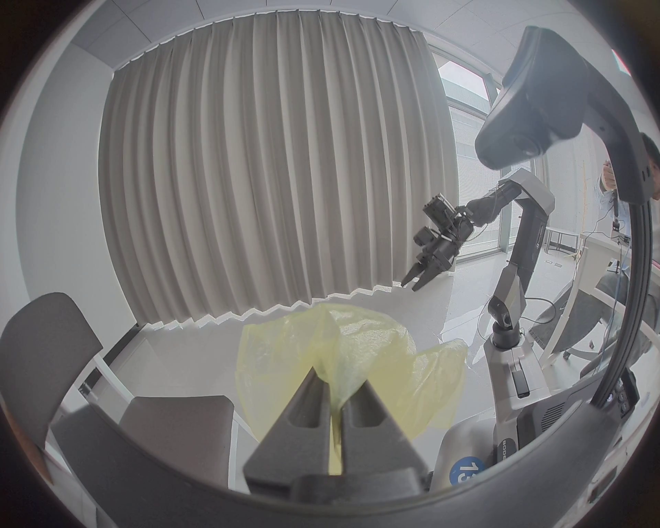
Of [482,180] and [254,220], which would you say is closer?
[254,220]

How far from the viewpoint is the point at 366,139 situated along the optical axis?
1.170 metres

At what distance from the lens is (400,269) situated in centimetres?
156.6

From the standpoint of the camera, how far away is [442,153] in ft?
4.161

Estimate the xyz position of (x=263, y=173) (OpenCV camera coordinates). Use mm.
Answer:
(-480, -657, 1133)

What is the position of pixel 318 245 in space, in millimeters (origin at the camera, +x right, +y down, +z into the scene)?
(-97, -164, 1413)

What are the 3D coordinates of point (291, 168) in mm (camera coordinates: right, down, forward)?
(-284, -701, 1173)

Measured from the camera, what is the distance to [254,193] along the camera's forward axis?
1214mm

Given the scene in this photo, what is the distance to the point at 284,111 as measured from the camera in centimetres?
98.5

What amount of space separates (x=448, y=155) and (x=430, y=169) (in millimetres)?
261

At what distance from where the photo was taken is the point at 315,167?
120.3 centimetres

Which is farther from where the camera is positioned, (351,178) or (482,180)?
(482,180)

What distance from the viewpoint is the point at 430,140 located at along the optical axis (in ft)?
4.032

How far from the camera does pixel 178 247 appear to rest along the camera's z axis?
3.879 ft

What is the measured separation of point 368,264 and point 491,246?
2.102 m

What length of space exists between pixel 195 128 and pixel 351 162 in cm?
123.6

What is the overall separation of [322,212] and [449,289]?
1375 millimetres

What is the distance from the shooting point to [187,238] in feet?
3.758

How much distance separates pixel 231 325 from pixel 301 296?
2.148 feet

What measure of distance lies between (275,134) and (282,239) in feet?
2.590
